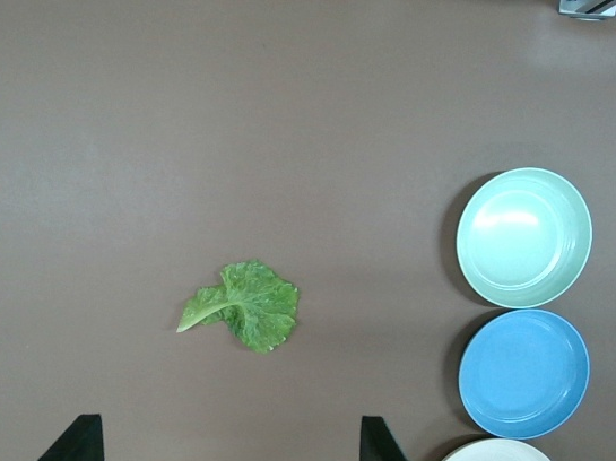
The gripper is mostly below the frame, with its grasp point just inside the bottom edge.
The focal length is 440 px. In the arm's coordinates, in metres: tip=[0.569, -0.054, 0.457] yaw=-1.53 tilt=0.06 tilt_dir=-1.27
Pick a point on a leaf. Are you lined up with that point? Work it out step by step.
Leaf: pixel (253, 299)
Where the gripper would land: (234, 297)
Error right in the picture ≈ 0.027 m
Error up in the picture ≈ -0.004 m
Picture right, in the arm's axes = (cos(yaw), sin(yaw)) = (cos(-1.53), sin(-1.53)) = (0.041, -0.999)
Picture up, in the arm's axes = (-sin(yaw), cos(yaw)) = (0.999, 0.041)
Move = error right × picture right + error up × picture up = 0.027 × (0.041, -0.999) + (-0.004) × (0.999, 0.041) = (-0.003, -0.027) m
New position = tip + move = (0.569, -0.054) + (-0.003, -0.027) = (0.566, -0.081) m
Distance to move = √((-0.003)² + (-0.027)²) = 0.027 m
Lined up (within 0.02 m)? 0.027 ≥ 0.02, so no
